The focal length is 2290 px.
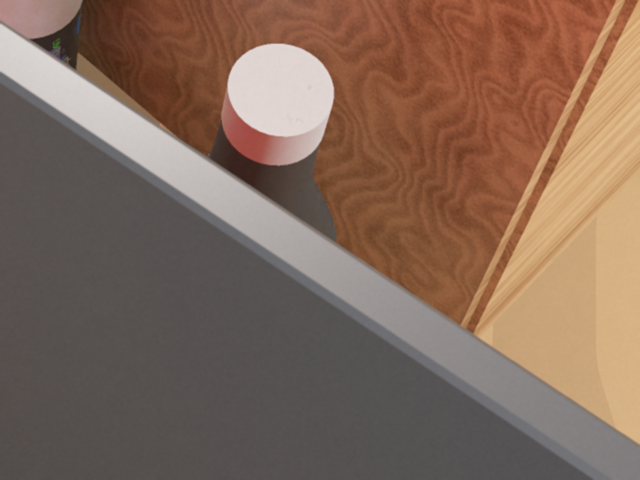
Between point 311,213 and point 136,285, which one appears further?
point 311,213

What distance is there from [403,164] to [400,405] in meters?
0.474

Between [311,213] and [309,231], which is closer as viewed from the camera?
[309,231]

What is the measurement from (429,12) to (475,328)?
0.173 m

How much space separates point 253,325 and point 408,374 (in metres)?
0.028

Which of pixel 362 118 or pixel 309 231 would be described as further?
pixel 362 118

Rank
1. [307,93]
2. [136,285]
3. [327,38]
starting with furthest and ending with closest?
[327,38] > [307,93] > [136,285]

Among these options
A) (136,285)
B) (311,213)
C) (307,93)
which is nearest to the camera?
(136,285)

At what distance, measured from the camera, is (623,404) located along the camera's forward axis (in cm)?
87.3

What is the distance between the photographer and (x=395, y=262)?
840 mm

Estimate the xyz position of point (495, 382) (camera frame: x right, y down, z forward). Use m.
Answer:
(0.023, 0.019, 0.303)

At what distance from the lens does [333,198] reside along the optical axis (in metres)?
0.840

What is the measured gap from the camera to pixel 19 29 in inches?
32.07

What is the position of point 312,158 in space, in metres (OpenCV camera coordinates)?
(-0.002, -0.024, 0.664)

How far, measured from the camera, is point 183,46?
842 millimetres

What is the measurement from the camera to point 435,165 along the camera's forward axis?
0.773 m

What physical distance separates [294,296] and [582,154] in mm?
465

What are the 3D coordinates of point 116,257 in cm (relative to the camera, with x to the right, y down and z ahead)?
(-3.0, 0.3, 33.5)

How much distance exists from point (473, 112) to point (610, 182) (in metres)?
0.152

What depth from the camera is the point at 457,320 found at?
2.746 feet

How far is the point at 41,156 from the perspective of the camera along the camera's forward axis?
0.323 m

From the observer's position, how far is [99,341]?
0.362 m

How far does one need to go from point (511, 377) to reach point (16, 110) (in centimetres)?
7.8
